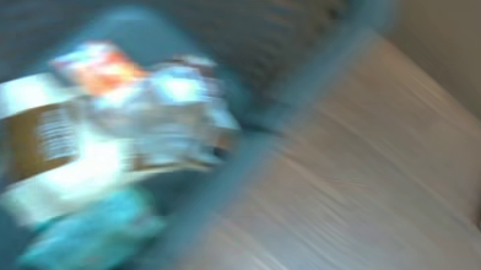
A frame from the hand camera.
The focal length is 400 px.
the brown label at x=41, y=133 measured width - 2.6 inches
